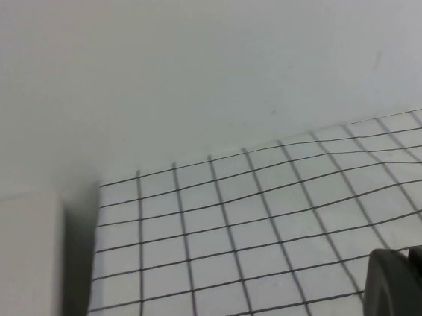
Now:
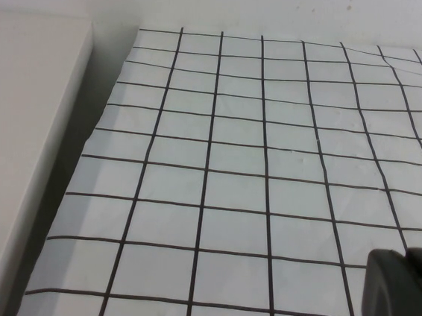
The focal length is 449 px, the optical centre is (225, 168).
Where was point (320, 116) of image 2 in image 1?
[282, 228]
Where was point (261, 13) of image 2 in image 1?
[203, 139]
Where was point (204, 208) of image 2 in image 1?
out of view
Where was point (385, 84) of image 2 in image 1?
[328, 174]
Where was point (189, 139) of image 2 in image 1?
[174, 295]
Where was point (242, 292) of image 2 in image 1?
out of view
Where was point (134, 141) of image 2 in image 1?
[125, 314]
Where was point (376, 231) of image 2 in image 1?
out of view
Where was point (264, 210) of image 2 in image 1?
out of view
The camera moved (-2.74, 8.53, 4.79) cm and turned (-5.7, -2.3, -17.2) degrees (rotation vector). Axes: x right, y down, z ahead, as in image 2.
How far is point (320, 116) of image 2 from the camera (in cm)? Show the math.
In image 1: (282, 228)
Lens distortion: small
With the camera's turn undone = (282, 228) rotated by (5.7, 2.3, 17.2) degrees = (286, 201)
Shift in y = 201 − 116 = 85 px
Pixels from centre = 201 − 168 = 33 px
Depth = (focal length × move down − pixels from centre × move ahead) ÷ shift = (449 × 8.53 − 33 × 4.79) ÷ 85 = (3829.97 − 158.07) ÷ 85 = 3671.9 ÷ 85 = 43.2 cm
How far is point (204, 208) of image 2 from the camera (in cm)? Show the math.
In image 1: out of view, so can't triangulate
Estimated depth ≈ 33.0 cm
